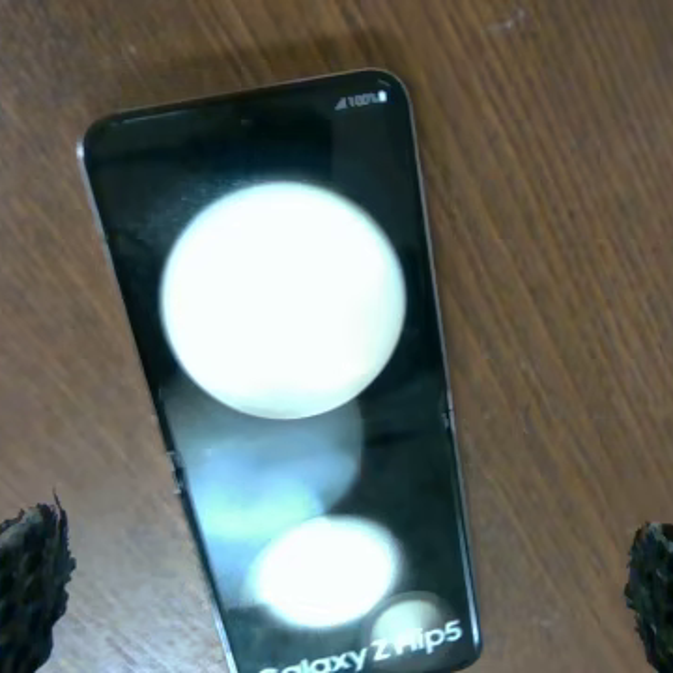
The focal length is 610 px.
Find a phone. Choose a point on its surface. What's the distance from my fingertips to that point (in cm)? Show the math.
Where the fingertips would meet: pixel (355, 553), depth ≈ 9.5 cm
Phone: pixel (255, 187), depth ≈ 14.3 cm
Forward = object depth - fingertip depth = 14.3 - 9.5 = 4.8 cm
Right of the fingertips ≈ -2.4 cm
Down from the fingertips ≈ -6.9 cm
Total distance = √(forward² + right² + down²) = √(4.8² + (-2.4)² + (-6.9)²) = 8.7 cm
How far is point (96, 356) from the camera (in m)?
0.155
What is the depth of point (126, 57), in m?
0.139
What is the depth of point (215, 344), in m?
0.151
